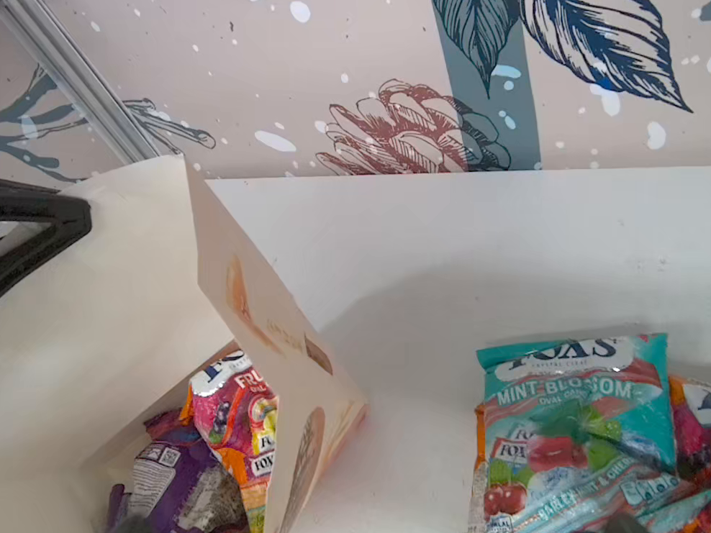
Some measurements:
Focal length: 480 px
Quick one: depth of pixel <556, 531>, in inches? Around 10.5 inches.
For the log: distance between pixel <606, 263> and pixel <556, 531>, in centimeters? About 24.4 centimeters.
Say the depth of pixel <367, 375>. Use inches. Roughly 17.9 inches.
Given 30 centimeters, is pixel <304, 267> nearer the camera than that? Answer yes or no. no
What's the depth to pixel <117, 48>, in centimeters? The camera is 69.3 centimeters from pixel <117, 48>.
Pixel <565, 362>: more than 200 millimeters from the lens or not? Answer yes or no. yes
